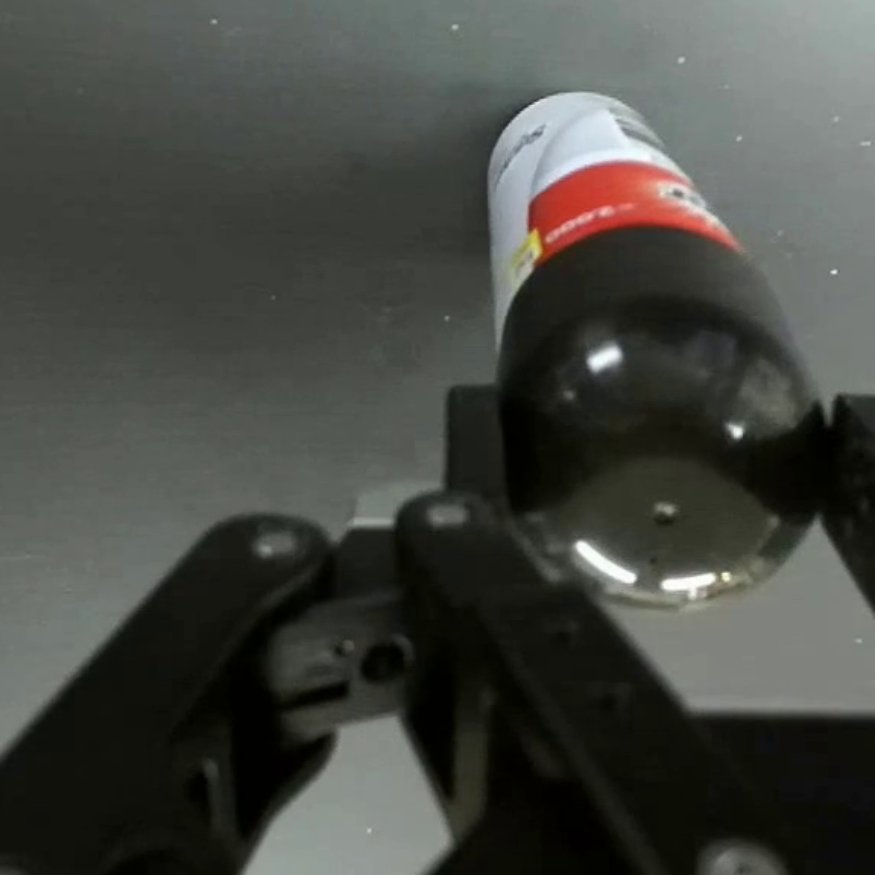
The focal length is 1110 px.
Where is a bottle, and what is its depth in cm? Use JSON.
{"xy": [663, 413], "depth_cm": 15.9}
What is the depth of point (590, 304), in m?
0.171
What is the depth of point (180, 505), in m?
0.376
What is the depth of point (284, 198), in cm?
33.5
